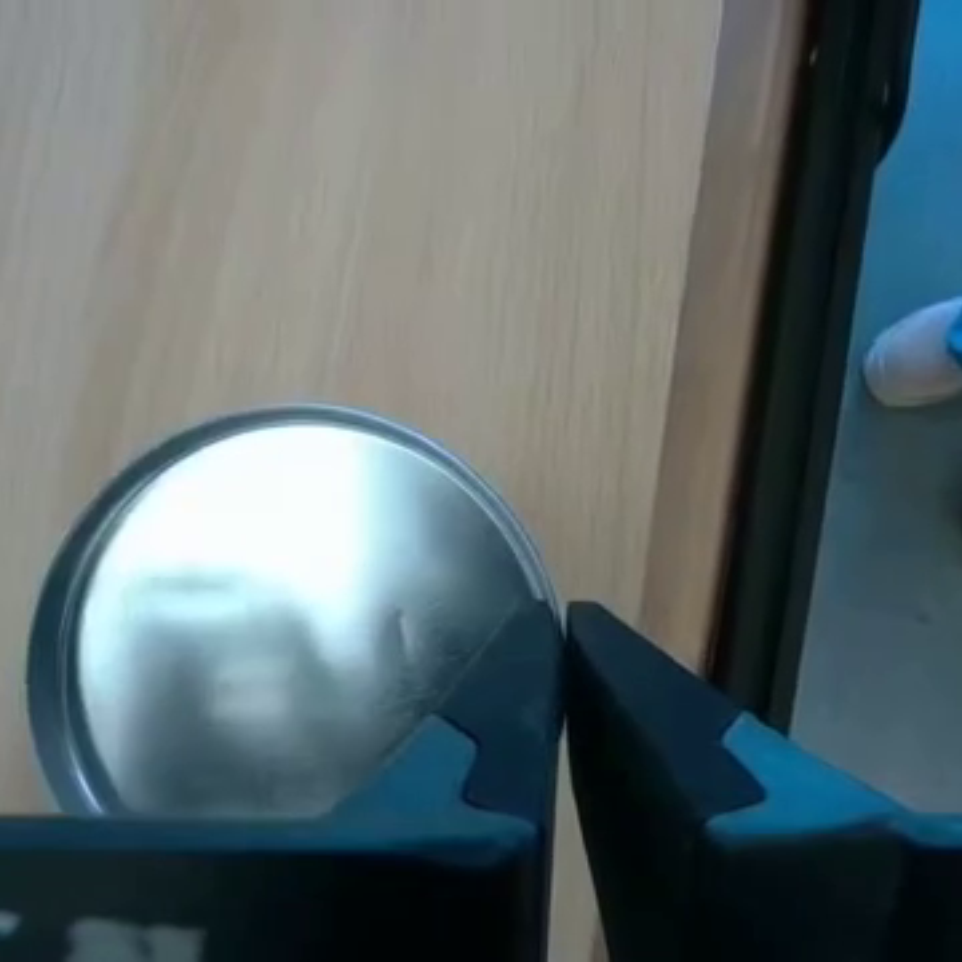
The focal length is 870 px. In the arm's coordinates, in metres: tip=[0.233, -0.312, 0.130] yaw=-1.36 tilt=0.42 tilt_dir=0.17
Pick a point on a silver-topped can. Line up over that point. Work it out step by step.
Silver-topped can: pixel (284, 615)
Spot straight below the gripper: (505, 600)
Gap right in the picture: about -0.036 m
Gap up in the picture: about 0.003 m
Picture right, in the arm's axes = (cos(yaw), sin(yaw)) = (cos(-1.36), sin(-1.36)) = (0.209, -0.978)
Picture up, in the arm's axes = (-sin(yaw), cos(yaw)) = (0.978, 0.209)
Move = gap right * picture right + gap up * picture up = -0.036 * (0.209, -0.978) + 0.003 * (0.978, 0.209) = (-0.005, 0.036) m
Goal = tip + move = (0.233, -0.312) + (-0.005, 0.036) = (0.228, -0.276) m
Distance to move = sqrt((-0.005)^2 + 0.036^2) = 0.036 m
Lined up already (within 0.02 m)? 0.036 >= 0.02, so no
